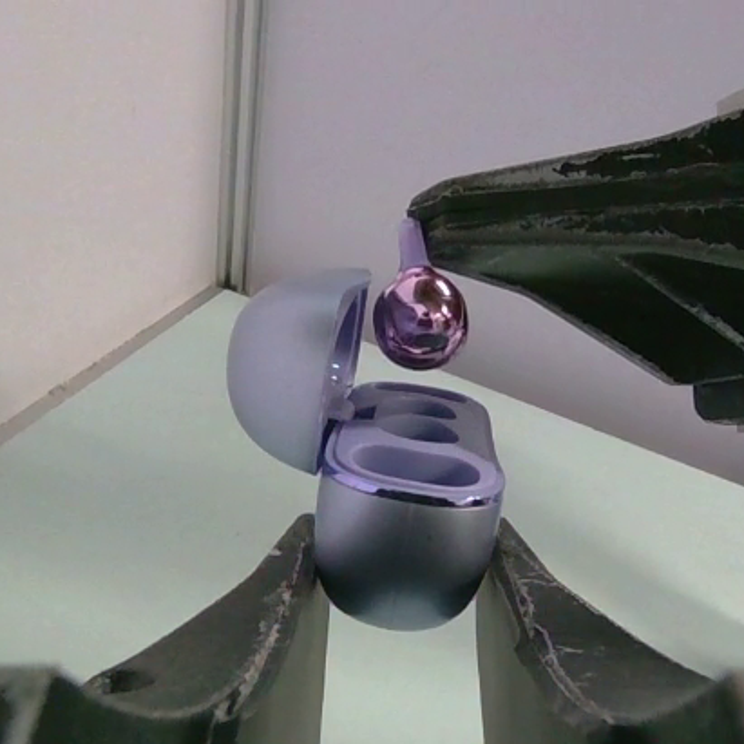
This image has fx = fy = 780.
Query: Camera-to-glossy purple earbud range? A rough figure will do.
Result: 13 cm
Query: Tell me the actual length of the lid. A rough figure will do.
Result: 3 cm
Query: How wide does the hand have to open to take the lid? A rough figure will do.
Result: 2 cm
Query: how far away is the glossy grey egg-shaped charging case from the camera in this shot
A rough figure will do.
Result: 11 cm
